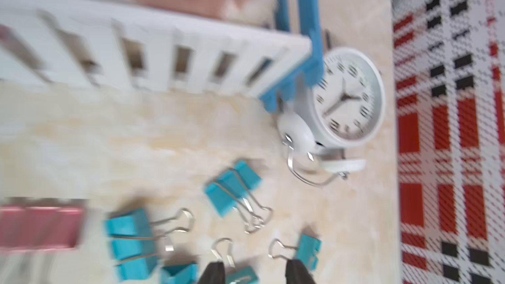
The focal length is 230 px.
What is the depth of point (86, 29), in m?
0.123
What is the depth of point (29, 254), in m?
0.174
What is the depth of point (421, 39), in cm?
39.8
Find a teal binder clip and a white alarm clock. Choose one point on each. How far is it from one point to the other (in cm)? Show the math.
Teal binder clip: at (307, 251), depth ≈ 25.7 cm
White alarm clock: at (334, 118), depth ≈ 24.7 cm
Gap across the image ≈ 14.2 cm
Depth gap = 25.7 - 24.7 = 1.0 cm
Straight-line distance = sqrt(gap across the image^2 + depth gap^2) = sqrt(14.2^2 + 1.0^2) = 14.2 cm
